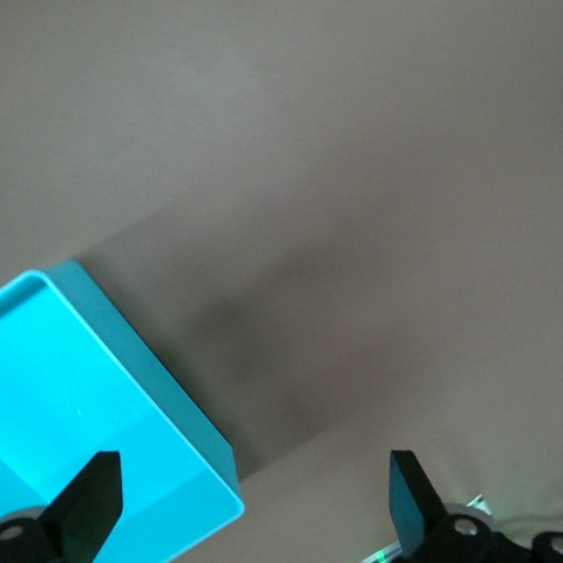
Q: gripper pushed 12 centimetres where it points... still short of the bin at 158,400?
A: Yes
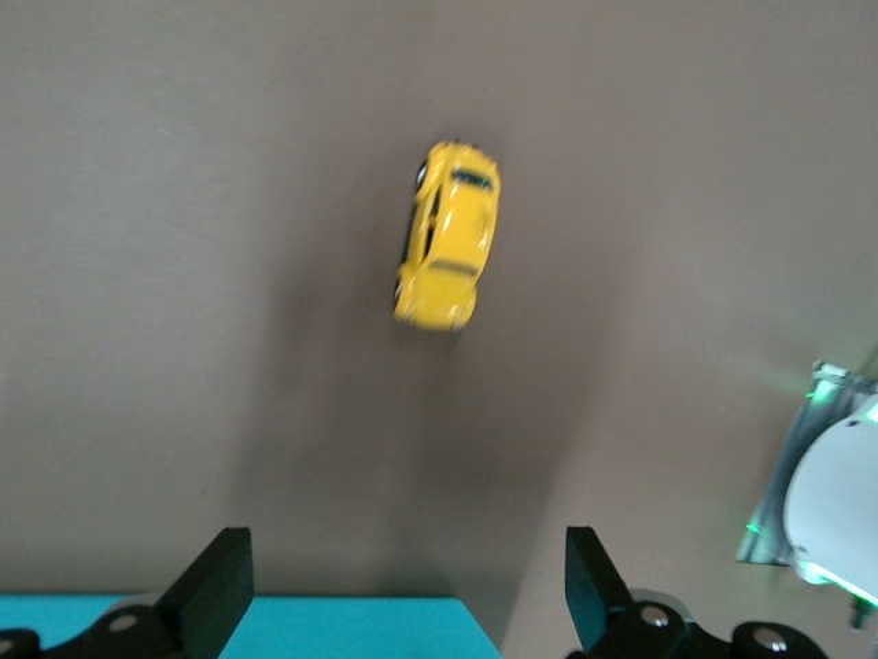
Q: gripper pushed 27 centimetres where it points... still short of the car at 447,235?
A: No
